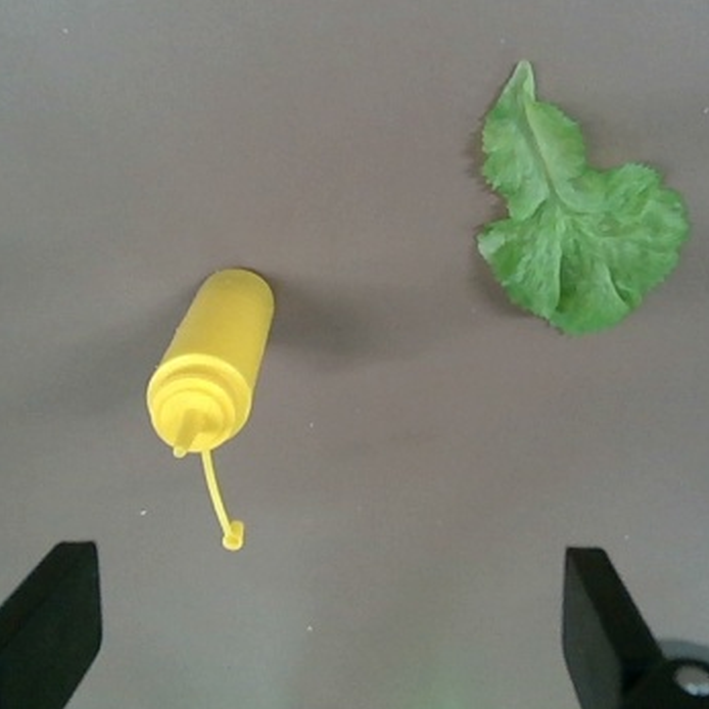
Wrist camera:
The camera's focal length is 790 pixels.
If you cut out the lettuce leaf and the yellow squeeze bottle at column 203, row 385 and pasted them in a row keeping their left-to-right order, which would be leftmost, the lettuce leaf or the yellow squeeze bottle at column 203, row 385?
Answer:
the yellow squeeze bottle
Sweeping a ruler's edge bottom-to-top across the picture, which object does it meet first, the lettuce leaf or the yellow squeeze bottle at column 203, row 385?
Answer:
the yellow squeeze bottle
Does moving the lettuce leaf a short way to the right in the image take it farther from the yellow squeeze bottle at column 203, row 385?
Answer:
yes
